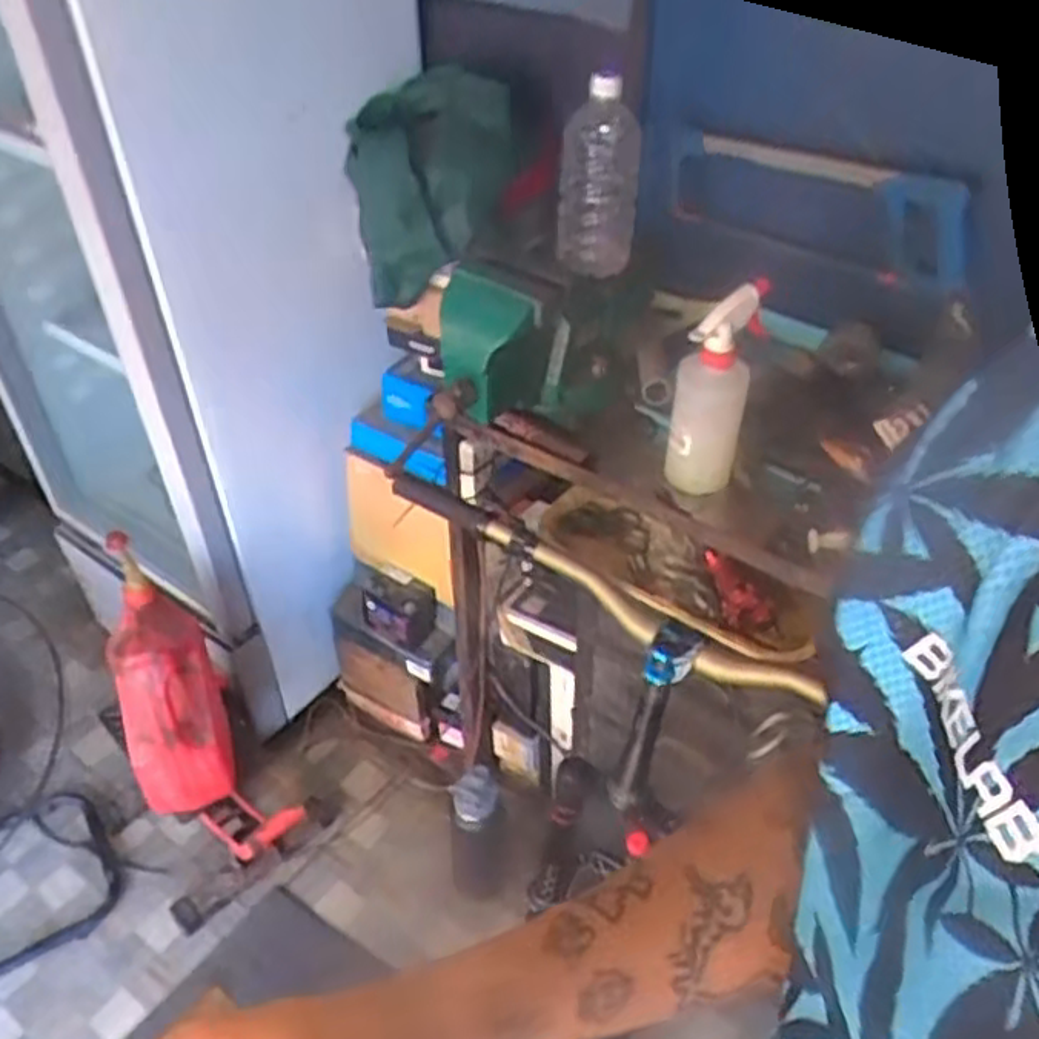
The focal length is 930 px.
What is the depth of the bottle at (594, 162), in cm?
102.3
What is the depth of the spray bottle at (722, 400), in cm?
96.8
